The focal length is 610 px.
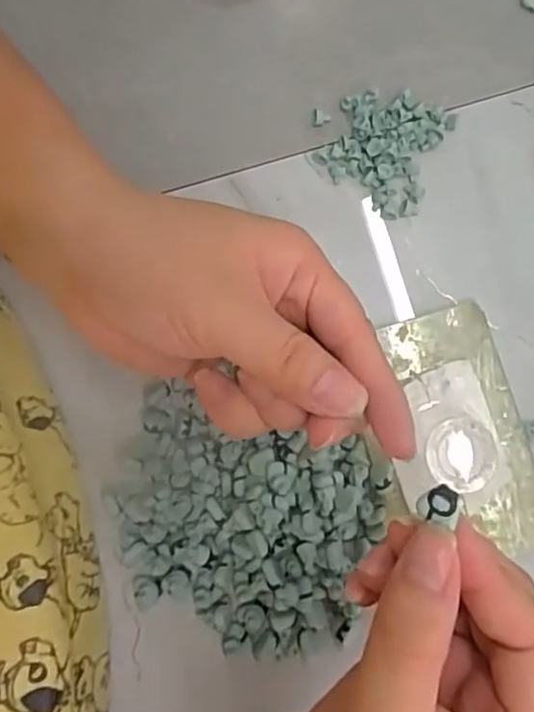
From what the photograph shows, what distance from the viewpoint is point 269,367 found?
7.98 inches

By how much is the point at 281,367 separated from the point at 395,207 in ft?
0.408

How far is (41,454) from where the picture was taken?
28.2cm

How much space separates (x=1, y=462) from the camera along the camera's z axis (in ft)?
0.813

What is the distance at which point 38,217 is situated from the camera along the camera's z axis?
0.670 feet

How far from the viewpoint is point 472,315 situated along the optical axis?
0.915 ft

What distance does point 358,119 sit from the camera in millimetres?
277

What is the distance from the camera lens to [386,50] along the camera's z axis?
0.286 metres

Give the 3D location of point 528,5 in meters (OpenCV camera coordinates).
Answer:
(0.137, -0.182, 0.274)

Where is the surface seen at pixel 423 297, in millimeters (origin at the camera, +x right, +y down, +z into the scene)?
(75, -29, 285)

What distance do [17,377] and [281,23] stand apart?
0.702 ft

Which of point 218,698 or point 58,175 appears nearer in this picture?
point 58,175

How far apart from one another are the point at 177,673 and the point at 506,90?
30.6cm

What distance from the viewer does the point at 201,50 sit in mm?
296

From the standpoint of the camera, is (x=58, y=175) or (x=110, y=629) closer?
(x=58, y=175)

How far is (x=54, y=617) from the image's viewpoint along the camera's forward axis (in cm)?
24.9

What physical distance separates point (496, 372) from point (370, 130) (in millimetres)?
129

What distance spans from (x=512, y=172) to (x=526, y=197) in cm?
1.4

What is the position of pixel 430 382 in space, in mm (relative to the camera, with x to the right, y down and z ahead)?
(75, 9, 278)

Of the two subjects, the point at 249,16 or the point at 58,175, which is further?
the point at 249,16

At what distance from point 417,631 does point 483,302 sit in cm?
15.6
